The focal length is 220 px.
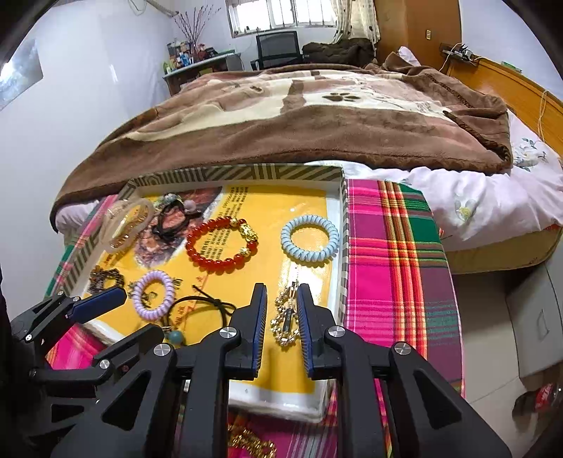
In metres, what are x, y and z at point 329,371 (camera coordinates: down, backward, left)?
(0.049, -0.066, -0.018)

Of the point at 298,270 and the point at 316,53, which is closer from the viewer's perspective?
the point at 298,270

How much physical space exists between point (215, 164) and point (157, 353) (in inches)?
15.49

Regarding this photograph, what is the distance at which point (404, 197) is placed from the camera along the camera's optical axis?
230mm

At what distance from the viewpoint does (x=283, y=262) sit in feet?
0.636

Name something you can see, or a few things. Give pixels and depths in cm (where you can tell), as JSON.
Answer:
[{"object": "gold chain clip", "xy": [287, 315]}, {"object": "plaid cloth", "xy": [391, 246], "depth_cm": 19.1}]

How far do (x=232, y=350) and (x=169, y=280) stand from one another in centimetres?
14.5

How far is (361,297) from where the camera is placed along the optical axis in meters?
0.165

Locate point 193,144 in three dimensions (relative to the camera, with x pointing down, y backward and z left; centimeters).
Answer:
(-24.1, -49.9, 22.7)

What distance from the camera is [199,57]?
1.617 metres

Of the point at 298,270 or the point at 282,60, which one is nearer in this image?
the point at 298,270

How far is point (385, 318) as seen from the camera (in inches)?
5.90

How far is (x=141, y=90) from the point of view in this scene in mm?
1335

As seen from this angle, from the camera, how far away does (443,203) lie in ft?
0.964

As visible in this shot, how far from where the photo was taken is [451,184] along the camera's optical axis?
31.2cm

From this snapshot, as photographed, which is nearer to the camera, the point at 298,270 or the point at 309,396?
the point at 309,396

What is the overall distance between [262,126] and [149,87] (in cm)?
189.1

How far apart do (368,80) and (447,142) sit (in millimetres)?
745
